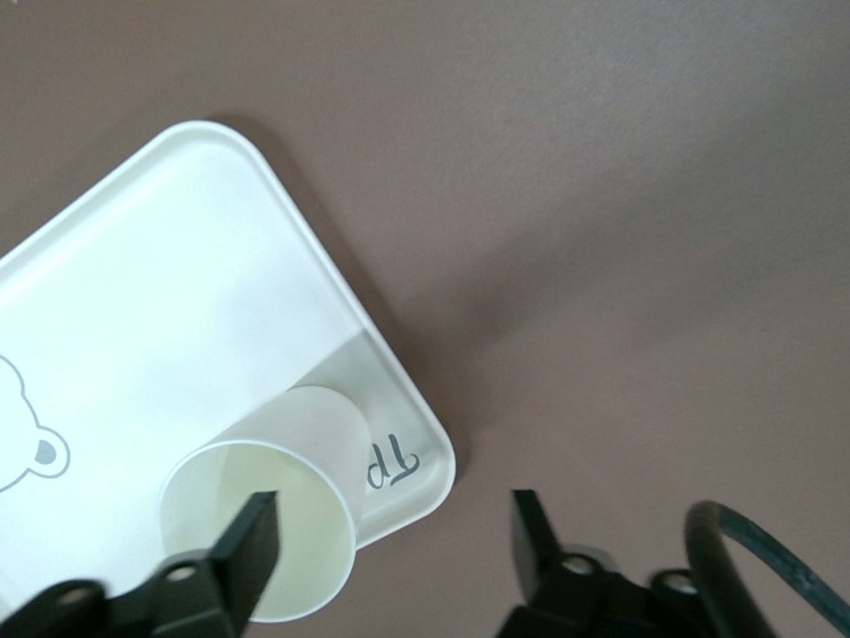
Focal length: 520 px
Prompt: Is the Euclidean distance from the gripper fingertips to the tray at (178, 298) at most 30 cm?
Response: yep

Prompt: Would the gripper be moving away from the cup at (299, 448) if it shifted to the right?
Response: yep

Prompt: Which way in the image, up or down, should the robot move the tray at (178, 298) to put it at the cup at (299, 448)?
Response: down

